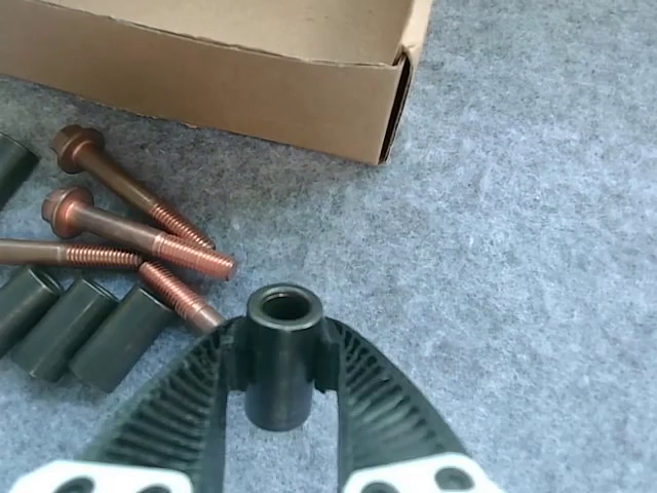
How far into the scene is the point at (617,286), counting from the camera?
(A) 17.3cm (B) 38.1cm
A
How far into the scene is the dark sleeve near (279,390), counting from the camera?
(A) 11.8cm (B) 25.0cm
A
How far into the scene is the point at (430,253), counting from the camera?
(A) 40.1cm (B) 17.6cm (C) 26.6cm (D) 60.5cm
B
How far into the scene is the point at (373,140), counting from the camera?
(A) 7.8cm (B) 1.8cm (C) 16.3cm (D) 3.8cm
C
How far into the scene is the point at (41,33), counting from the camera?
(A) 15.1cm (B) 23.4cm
A
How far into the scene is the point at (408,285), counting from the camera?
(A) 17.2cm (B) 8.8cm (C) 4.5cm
A
